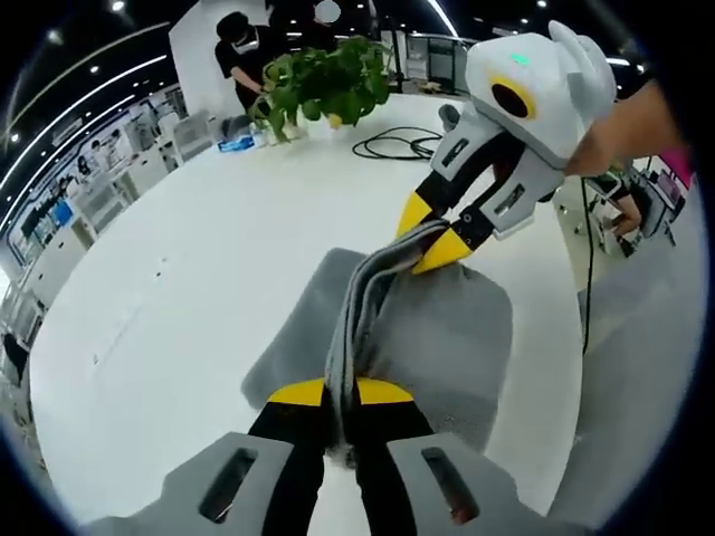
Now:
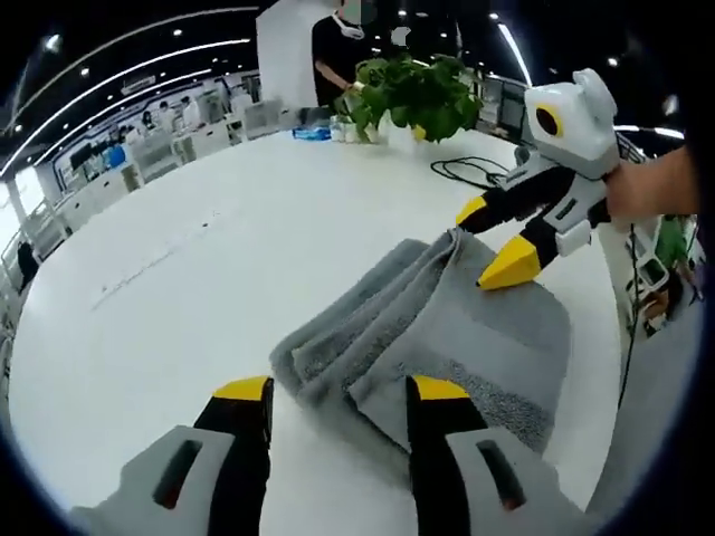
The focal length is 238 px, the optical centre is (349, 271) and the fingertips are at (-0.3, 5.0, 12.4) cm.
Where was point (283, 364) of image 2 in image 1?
[249, 390]
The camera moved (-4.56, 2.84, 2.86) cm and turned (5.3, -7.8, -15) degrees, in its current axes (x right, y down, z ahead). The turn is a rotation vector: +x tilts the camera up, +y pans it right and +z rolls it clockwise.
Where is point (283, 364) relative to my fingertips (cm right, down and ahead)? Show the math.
In image 1: (249, 390)
Lens distortion: too large to triangulate
Depth ~ 15.2 cm
Right of the camera ~ -4.6 cm
Down from the camera ~ 6.5 cm
From the fingertips = (right, down, depth) - fingertips = (-4.6, 6.5, 15.2) - (-0.3, 5.0, 12.4) = (-4.3, 1.5, 2.8) cm
Between the fingers? no
